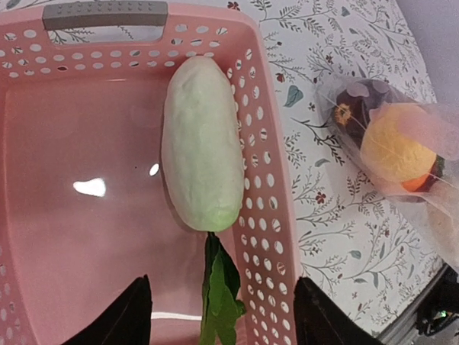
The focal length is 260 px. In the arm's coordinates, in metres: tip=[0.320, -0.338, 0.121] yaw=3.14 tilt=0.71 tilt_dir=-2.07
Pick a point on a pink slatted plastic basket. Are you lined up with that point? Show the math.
Pink slatted plastic basket: pixel (77, 217)
Spot straight below the gripper: (168, 245)
Error right in the image: about -0.074 m
Error up in the image: about 0.022 m
Image right, in the arm's axes = (cos(yaw), sin(yaw)) = (cos(3.14), sin(3.14)) = (-1.000, 0.002)
Image up, in the arm's axes = (-sin(yaw), cos(yaw)) = (-0.002, -1.000)
Move = error right * image right + error up * image up = -0.074 * (-1.000, 0.002) + 0.022 * (-0.002, -1.000) = (0.074, -0.022) m
Target = tip + move = (0.320, -0.338) + (0.074, -0.022) = (0.394, -0.360) m
Distance to move = sqrt(0.074^2 + (-0.022)^2) = 0.077 m
Lined up (within 0.02 m)? 0.077 >= 0.02, so no
